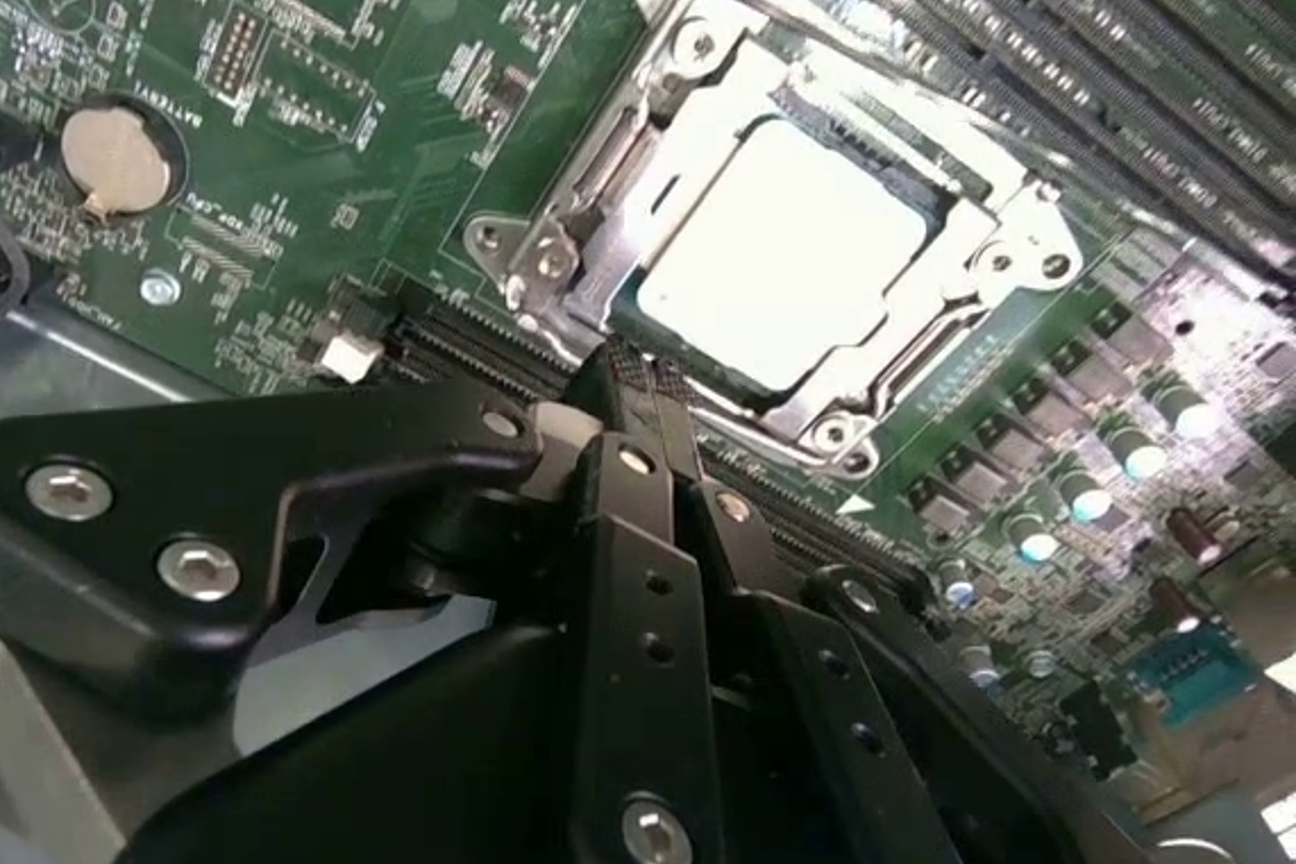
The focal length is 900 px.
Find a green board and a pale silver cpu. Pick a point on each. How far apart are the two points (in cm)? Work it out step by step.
Green board: at (300, 109), depth ≈ 16.3 cm
Pale silver cpu: at (786, 248), depth ≈ 16.5 cm
Offset in the image plane ≈ 9.2 cm
Depth offset = 16.5 - 16.3 = 0.2 cm
Total distance = sqrt(offset in the image plane^2 + depth offset^2) = sqrt(9.2^2 + 0.2^2) = 9.2 cm
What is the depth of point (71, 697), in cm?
6.7
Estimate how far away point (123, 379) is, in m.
0.188
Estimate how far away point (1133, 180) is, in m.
0.161
